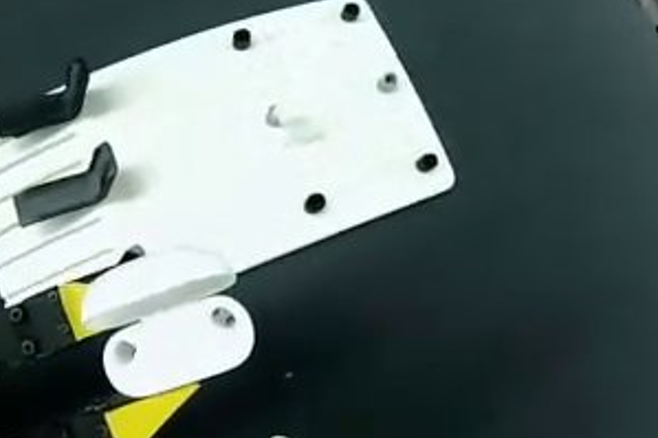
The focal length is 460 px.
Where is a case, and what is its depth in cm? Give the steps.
Pixel: (177, 351)
Edge pixels: (107, 374), (252, 321)
Size in the image = √((252 - 107)² + (374 - 321)²) = 154 px
Real size ≈ 5.0 cm
Distance from the camera = focal length × real size / size in the image = 460 × 5.0 / 154 = 14.9 cm
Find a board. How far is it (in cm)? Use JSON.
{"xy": [269, 91], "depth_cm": 27.5}
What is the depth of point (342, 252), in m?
0.284
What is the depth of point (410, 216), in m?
0.290
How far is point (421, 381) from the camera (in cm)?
28.8
